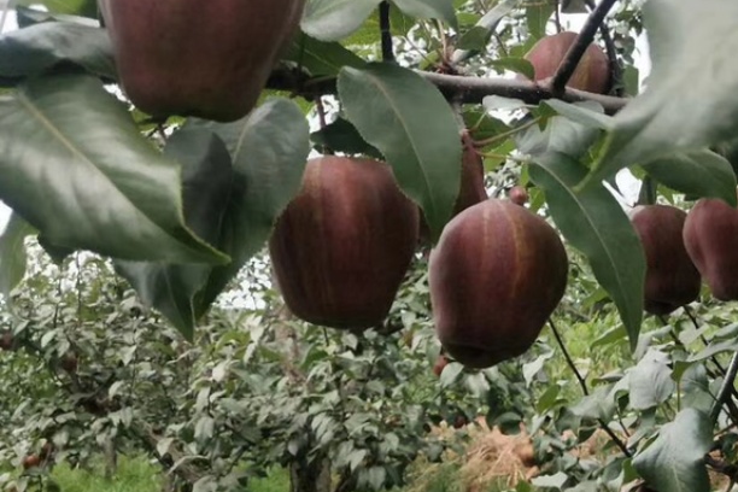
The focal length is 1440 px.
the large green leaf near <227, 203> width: 5 cm
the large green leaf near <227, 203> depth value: 59 cm
